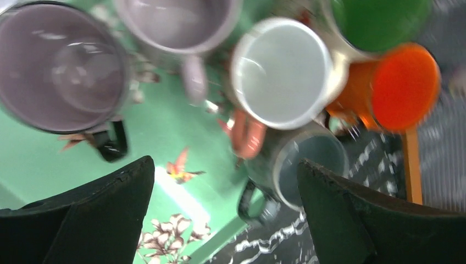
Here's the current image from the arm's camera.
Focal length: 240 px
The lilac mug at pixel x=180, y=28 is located 17.5cm from the end effector's fingertips.
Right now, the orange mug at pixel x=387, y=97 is 19.2cm from the gripper tips.
